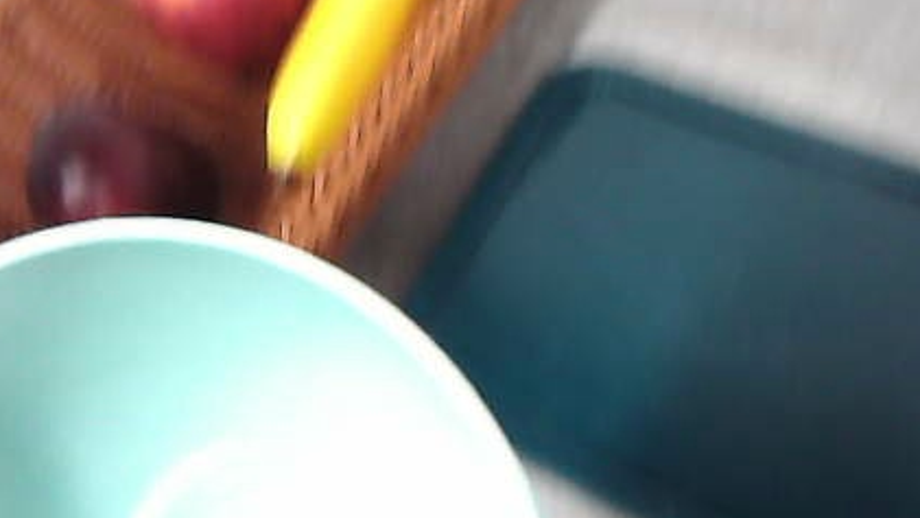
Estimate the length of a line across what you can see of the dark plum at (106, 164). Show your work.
Real size ≈ 6.4 cm
Endpoints: (30, 167), (213, 160)
Apparent size = √((213 − 30)² + (167 − 160)²) = 183 px
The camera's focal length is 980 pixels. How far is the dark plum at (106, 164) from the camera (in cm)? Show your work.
Distance from the camera = focal length × real size ÷ apparent size = 980 × 6.4 ÷ 183 = 34.3 cm
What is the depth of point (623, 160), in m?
0.373
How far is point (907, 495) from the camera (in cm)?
31.0
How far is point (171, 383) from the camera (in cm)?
16.1
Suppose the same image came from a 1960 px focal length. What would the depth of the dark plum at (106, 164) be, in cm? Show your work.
Distance from the camera = focal length × real size ÷ apparent size = 1960 × 6.4 ÷ 183 = 68.5 cm
